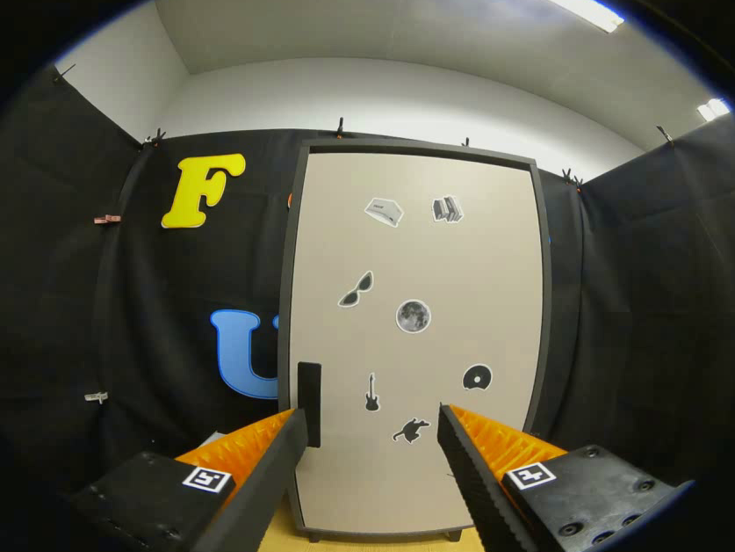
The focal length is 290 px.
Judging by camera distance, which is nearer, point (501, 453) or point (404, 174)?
point (501, 453)

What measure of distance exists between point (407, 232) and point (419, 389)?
223 mm

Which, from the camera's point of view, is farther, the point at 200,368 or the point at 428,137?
the point at 428,137

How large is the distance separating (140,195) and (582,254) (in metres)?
1.635

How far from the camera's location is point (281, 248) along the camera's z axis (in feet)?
2.566

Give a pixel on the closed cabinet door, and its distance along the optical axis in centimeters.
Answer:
(417, 337), 33.4 centimeters

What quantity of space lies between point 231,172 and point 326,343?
757 millimetres

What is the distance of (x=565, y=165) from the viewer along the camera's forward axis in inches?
41.59

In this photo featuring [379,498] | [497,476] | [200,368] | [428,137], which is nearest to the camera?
[497,476]

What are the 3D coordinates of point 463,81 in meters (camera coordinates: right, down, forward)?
(0.464, -1.119, 1.052)

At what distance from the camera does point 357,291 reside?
0.342 m

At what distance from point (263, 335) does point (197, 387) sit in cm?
31.0

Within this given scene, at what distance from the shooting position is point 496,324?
0.331 meters

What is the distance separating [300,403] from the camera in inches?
12.60

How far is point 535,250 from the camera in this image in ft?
1.112

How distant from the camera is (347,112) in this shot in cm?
94.3

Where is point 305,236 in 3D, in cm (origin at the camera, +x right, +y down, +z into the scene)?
(-7.8, -5.6, 35.1)

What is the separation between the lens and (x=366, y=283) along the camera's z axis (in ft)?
1.127
